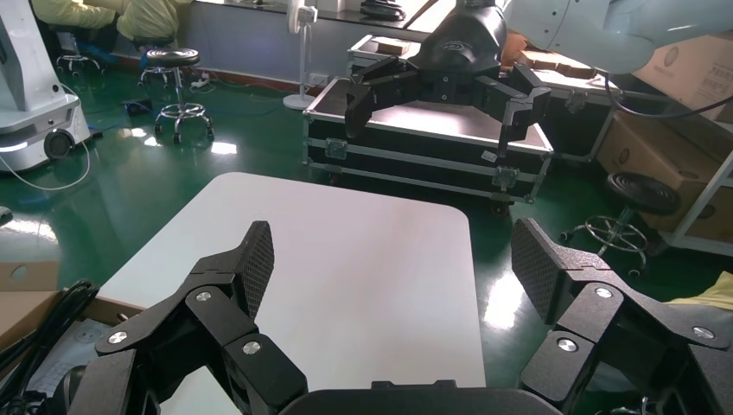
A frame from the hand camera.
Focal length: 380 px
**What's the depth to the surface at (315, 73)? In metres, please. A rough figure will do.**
3.31 m

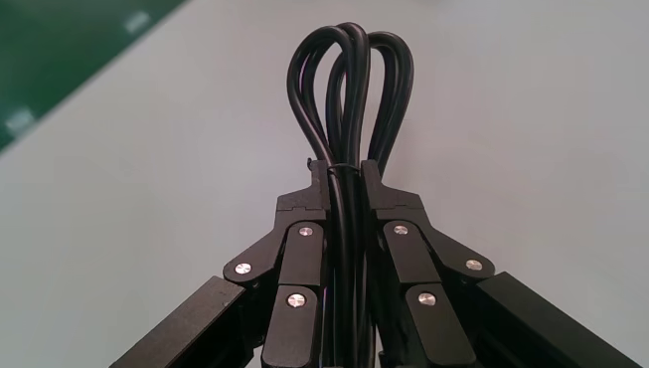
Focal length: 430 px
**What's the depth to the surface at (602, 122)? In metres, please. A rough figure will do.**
0.22 m

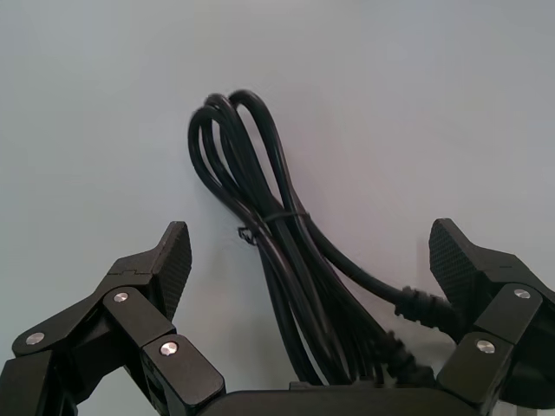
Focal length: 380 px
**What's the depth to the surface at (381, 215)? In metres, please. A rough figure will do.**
0.18 m

